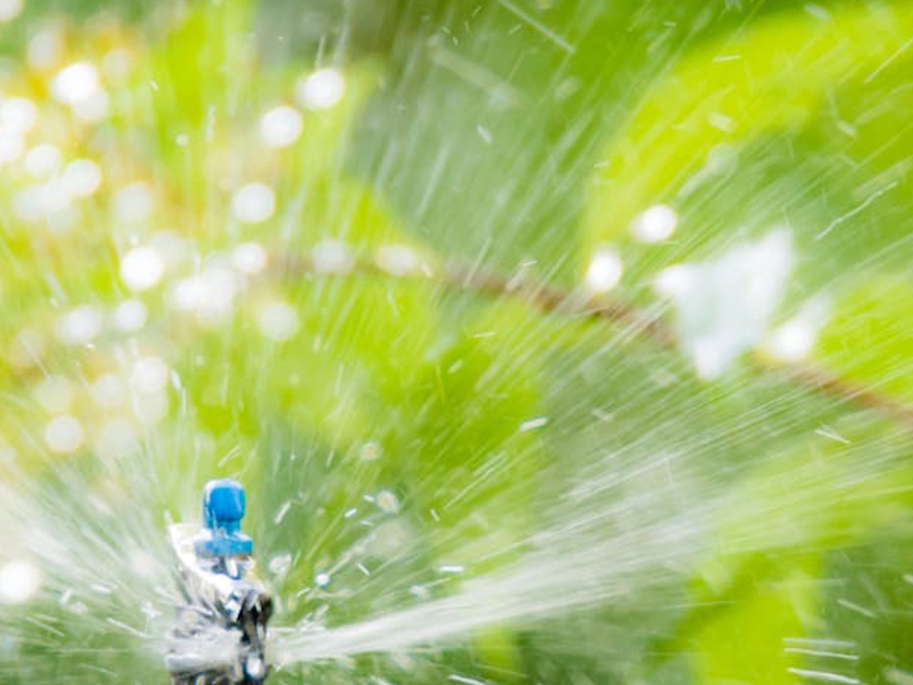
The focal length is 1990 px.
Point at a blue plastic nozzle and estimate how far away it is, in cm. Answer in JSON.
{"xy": [224, 521], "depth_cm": 30.0}
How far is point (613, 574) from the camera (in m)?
0.504
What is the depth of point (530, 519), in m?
0.483
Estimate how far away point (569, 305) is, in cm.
44.9
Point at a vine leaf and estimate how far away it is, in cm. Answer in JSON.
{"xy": [741, 99], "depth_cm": 40.2}
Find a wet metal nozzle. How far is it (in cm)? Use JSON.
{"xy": [219, 665], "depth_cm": 28.1}
